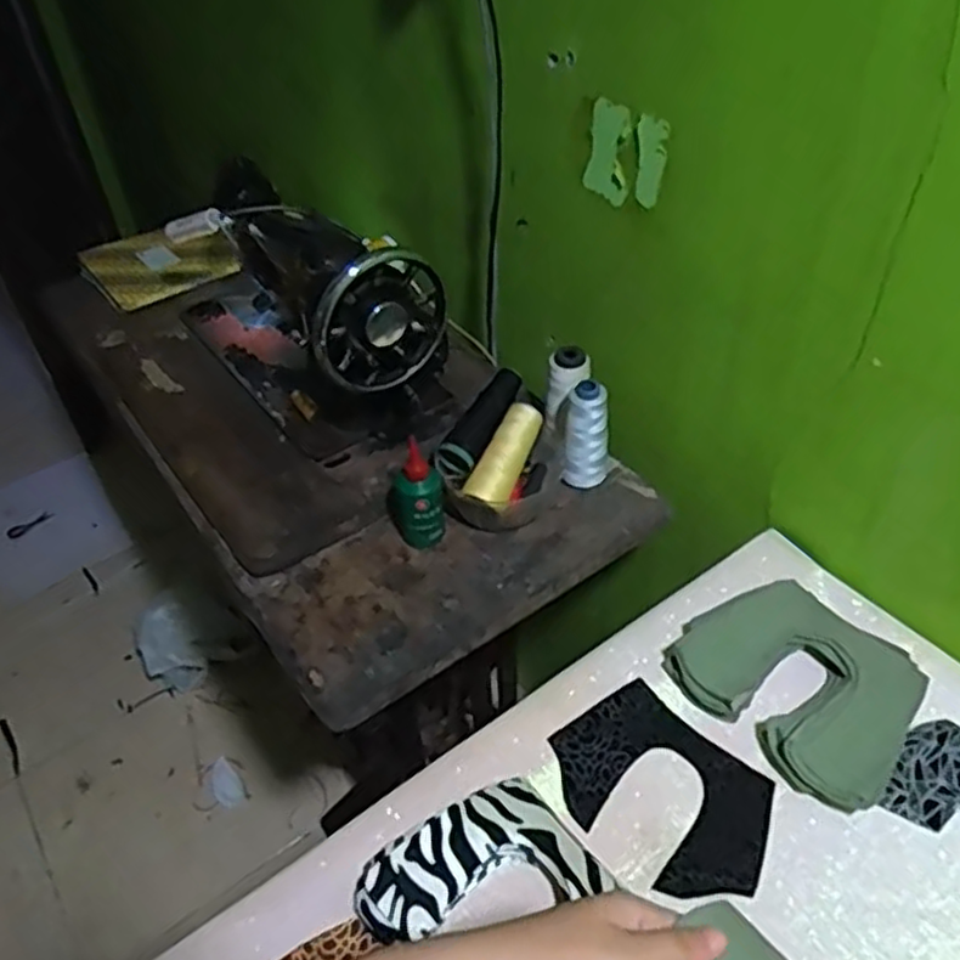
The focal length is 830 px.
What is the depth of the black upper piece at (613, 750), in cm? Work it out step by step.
Opposite edges: (550, 735), (754, 893)
Actual size ≈ 18.7 cm
Size in pixels = √((754 - 550)² + (893 - 735)²) = 258 px
Distance = focal length × actual size / size in pixels = 830 × 18.7 / 258 = 60.2 cm
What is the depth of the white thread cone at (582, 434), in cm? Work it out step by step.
Opposite edges: (591, 379), (584, 489)
Actual size ≈ 10.7 cm
Size in pixels = √((591 - 584)² + (489 - 379)²) = 110 px
Distance = focal length × actual size / size in pixels = 830 × 10.7 / 110 = 80.7 cm
